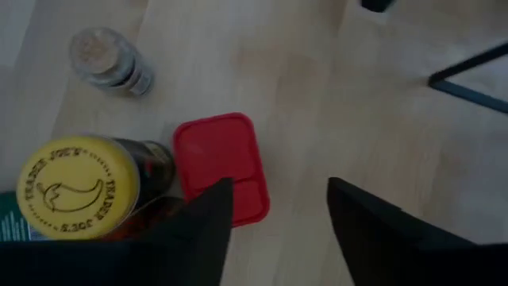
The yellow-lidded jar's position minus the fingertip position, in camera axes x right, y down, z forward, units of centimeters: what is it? (-9.0, 0.0, 0.4)
